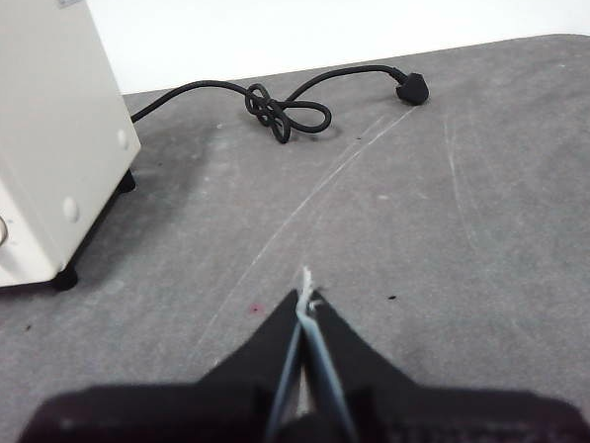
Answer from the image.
camera range to the spot at (327,45)	28.0 inches
camera range to the spot at (126,273)	13.6 inches
camera range to the spot at (138,134)	23.1 inches
camera range to the spot at (588,177)	14.2 inches
